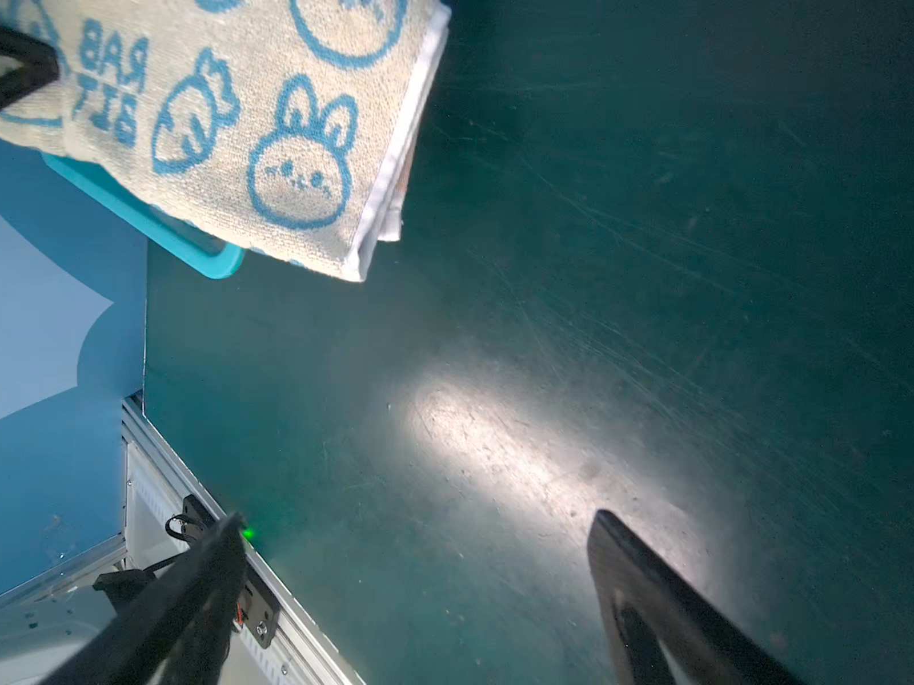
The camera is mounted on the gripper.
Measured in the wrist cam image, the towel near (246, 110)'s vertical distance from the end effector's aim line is 8.9 cm up.
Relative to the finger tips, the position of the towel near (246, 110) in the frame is higher.
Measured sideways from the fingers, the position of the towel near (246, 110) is 7.7 cm left.
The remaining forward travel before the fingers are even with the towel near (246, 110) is 15.4 cm.
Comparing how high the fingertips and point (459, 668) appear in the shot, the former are higher.
